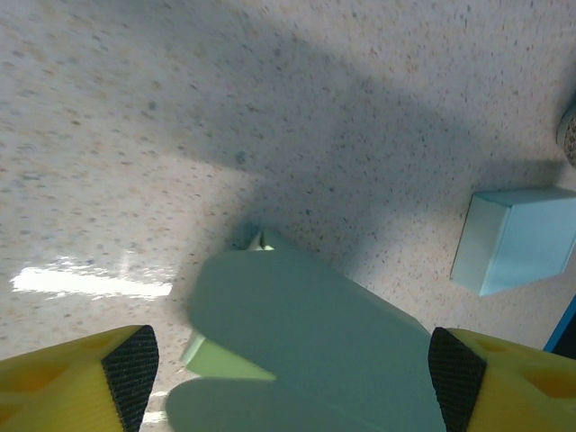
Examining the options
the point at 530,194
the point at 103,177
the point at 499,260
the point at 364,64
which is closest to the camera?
the point at 103,177

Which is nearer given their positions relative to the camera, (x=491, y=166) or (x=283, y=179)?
(x=283, y=179)

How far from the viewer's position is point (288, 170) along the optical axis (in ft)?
0.85

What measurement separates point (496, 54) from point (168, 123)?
0.29 meters

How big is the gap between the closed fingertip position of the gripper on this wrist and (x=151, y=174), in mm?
162

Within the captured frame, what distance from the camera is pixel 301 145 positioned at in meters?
0.26

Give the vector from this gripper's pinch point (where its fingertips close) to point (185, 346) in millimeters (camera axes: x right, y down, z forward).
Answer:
(-80, 67, 177)

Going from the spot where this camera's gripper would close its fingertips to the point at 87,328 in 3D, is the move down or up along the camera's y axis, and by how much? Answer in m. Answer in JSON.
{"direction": "down", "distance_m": 0.042}

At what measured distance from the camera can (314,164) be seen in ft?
0.87

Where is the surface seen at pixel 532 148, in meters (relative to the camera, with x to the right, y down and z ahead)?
(0.270, -0.074, 0.383)

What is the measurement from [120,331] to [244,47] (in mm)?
185

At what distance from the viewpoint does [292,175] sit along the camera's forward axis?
261 millimetres

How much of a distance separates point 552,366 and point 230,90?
206 millimetres

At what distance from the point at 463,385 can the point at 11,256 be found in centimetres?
23.3

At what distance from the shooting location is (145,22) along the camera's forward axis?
187 millimetres

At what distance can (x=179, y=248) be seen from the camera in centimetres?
24.3

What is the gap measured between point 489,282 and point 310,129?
0.843ft

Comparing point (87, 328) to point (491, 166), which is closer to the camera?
point (87, 328)

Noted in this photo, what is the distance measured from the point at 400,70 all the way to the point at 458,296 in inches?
11.37

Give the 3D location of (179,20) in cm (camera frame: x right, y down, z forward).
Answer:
(-6.0, -10.9, 19.3)

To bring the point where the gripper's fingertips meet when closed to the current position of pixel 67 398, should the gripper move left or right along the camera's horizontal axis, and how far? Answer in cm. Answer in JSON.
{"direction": "left", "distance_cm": 3.8}

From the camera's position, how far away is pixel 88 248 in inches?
8.50

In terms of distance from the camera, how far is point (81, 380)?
6.3 cm

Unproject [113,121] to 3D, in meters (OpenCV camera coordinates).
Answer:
(-0.099, -0.054, 0.197)

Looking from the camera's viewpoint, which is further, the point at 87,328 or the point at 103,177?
the point at 87,328

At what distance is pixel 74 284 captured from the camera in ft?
0.72

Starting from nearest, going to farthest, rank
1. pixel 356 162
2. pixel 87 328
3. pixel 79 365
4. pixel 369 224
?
pixel 79 365 → pixel 87 328 → pixel 356 162 → pixel 369 224
